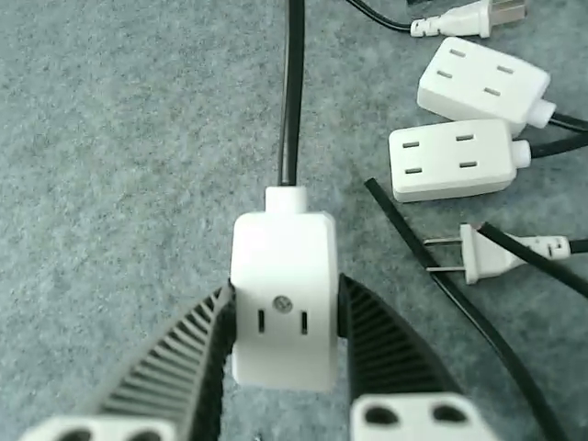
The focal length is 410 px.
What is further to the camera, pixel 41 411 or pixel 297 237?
pixel 41 411

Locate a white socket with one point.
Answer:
(284, 248)

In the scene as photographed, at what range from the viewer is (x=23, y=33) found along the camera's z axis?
317 mm

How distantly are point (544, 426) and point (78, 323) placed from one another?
0.219 metres

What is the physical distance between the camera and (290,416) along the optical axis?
17.7cm

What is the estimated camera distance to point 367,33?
235 millimetres

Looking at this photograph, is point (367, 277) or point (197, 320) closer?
point (197, 320)

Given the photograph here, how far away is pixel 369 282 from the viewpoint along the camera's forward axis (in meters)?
0.189

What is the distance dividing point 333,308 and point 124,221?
0.161 meters

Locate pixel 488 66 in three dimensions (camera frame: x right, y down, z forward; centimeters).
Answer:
(8.8, -7.0, 18.8)

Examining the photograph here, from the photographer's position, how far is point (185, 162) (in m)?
0.239

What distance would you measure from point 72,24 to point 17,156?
0.355 ft

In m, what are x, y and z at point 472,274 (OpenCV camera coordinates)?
(0.073, 0.021, 0.168)

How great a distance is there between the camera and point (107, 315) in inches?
8.61

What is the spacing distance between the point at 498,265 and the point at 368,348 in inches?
3.86

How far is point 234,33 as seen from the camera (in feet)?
0.860

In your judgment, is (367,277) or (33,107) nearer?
(367,277)

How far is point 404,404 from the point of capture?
0.076 m
